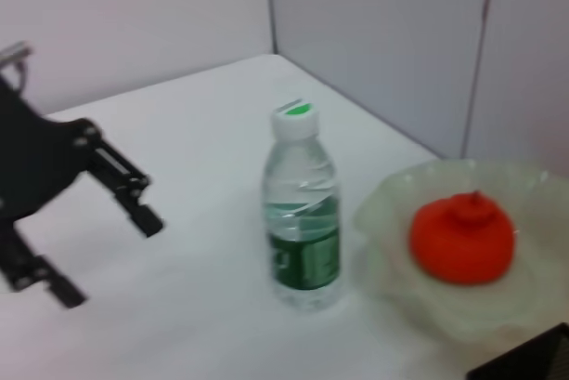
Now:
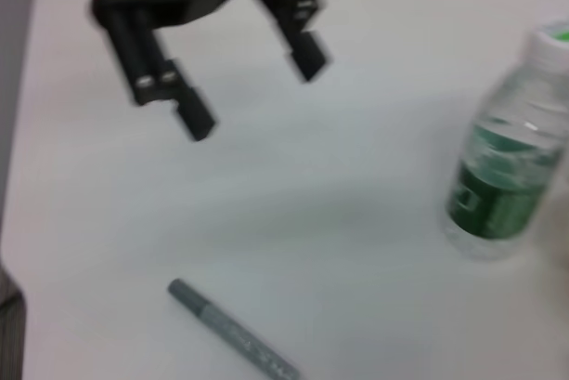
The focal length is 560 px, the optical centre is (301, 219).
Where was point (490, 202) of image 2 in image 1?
[298, 256]
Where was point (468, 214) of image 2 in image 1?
[286, 271]
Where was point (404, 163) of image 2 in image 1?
[236, 249]
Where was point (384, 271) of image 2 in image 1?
[234, 343]
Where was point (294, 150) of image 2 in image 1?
[135, 264]
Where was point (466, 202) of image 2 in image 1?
[281, 261]
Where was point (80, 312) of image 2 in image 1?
out of view
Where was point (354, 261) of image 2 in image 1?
[205, 343]
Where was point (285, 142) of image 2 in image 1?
[125, 259]
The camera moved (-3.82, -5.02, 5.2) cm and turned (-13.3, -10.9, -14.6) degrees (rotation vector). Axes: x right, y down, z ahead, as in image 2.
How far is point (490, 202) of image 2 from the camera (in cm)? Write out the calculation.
Same point in image 1: (298, 256)
Lens distortion: small
Without the rotation = (298, 256) rotated by (13.3, 10.9, 14.6) degrees = (413, 138)
Parallax in x = 413 − 490 = -77 px
Pixels from centre = 413 − 301 = 112 px
Depth = (focal length × move right − pixels from centre × move ahead) / parallax = (560 × (-3.82) − 112 × 5.2) / (-77) = (-2139.2 − 582.4) / (-77) = -2721.6 / (-77) = 35.3 cm
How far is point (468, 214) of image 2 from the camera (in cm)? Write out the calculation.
Same point in image 1: (286, 271)
Lens distortion: small
Without the rotation = (286, 271) rotated by (13.3, 10.9, 14.6) degrees = (397, 149)
Parallax in x = 397 − 468 = -71 px
Pixels from centre = 397 − 301 = 96 px
Depth = (focal length × move right − pixels from centre × move ahead) / parallax = (560 × (-3.82) − 96 × 5.2) / (-71) = (-2139.2 − 499.2) / (-71) = -2638.4 / (-71) = 37.2 cm
